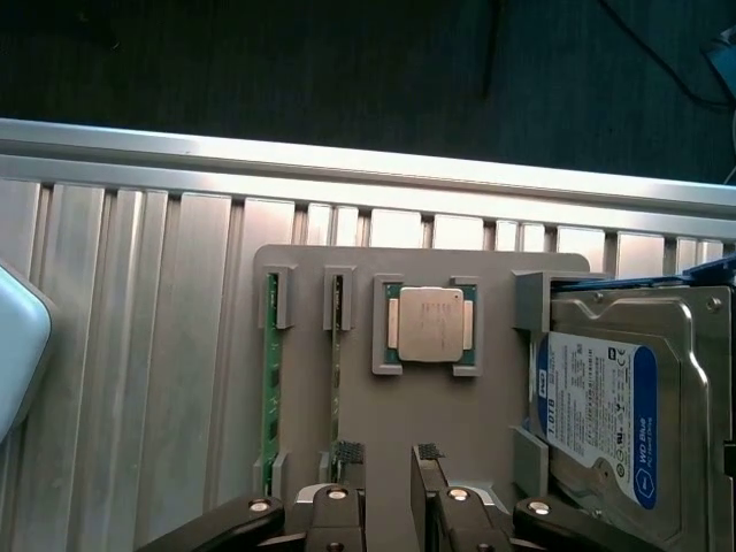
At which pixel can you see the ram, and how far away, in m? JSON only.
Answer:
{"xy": [336, 345], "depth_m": 0.258}

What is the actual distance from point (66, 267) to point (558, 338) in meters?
0.292

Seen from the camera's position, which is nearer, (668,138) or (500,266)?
(500,266)

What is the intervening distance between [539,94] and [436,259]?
44.06 inches

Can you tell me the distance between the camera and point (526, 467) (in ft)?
0.840

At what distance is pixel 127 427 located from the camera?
0.275 metres

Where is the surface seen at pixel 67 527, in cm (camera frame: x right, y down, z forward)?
(-18.1, 14.9, 27.1)

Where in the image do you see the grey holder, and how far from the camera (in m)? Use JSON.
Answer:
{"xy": [380, 404], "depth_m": 0.273}

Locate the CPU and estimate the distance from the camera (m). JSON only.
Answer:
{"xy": [430, 323], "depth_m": 0.263}

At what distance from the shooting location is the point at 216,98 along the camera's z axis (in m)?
1.145

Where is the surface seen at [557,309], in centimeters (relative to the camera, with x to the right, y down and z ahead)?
(10.0, 1.5, 23.7)

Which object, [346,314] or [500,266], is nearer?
[346,314]

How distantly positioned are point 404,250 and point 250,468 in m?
0.163

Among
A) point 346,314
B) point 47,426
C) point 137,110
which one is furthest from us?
point 137,110

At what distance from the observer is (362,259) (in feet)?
0.913

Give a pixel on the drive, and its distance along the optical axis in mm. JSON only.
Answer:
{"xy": [599, 404], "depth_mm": 194}

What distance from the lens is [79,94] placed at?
1.126 metres

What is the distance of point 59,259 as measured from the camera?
27.8cm

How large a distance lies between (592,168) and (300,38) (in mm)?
840

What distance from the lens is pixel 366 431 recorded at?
272 mm

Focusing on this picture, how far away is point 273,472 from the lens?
0.828ft
